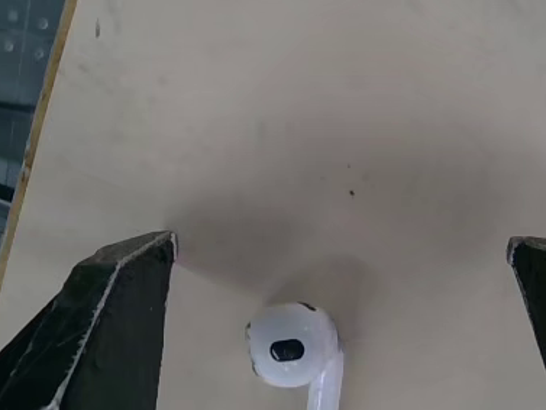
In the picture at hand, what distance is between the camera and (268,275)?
0.356ft

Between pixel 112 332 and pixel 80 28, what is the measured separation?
5.7 centimetres

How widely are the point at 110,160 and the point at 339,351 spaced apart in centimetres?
5.5

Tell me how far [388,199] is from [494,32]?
0.036m

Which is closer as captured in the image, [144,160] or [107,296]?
[107,296]

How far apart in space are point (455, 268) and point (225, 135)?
0.050 meters

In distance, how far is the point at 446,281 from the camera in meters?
0.107

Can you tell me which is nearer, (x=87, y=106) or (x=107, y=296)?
(x=107, y=296)

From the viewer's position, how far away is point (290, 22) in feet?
0.327

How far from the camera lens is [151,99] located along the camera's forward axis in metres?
0.103

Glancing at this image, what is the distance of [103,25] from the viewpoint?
101 millimetres

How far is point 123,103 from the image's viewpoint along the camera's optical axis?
10.3 cm

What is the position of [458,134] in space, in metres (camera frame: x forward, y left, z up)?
(0.103, -0.034, 0.013)

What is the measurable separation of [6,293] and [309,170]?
2.45 inches

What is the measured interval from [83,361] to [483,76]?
0.266 ft

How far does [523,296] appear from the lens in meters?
0.103

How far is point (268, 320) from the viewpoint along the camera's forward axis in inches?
4.04

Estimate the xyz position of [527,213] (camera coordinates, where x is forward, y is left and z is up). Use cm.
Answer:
(10.5, -4.9, -0.2)

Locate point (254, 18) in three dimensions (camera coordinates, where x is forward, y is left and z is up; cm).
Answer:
(10.0, 0.3, 3.3)

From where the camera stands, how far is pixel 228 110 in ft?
0.339

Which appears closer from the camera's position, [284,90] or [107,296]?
[107,296]
